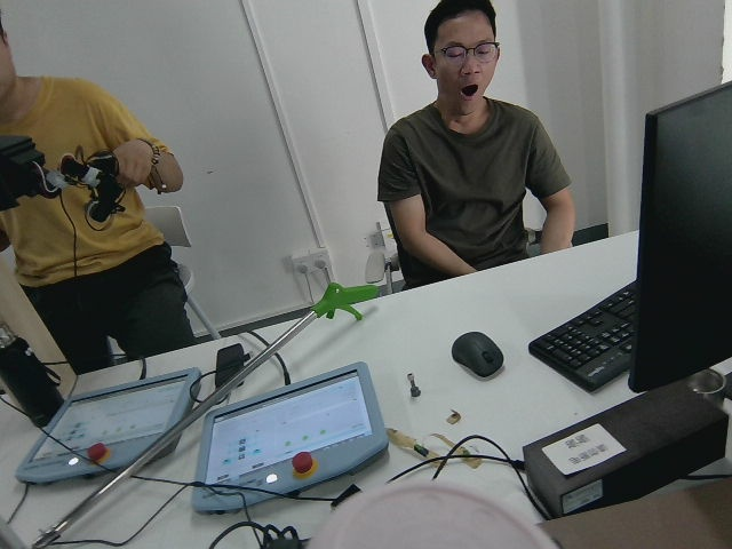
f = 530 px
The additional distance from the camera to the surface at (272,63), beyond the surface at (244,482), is 1.32m.
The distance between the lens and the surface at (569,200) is 1.50m.
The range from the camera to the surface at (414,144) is 1.47m.
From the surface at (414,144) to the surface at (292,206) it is 1.00m.
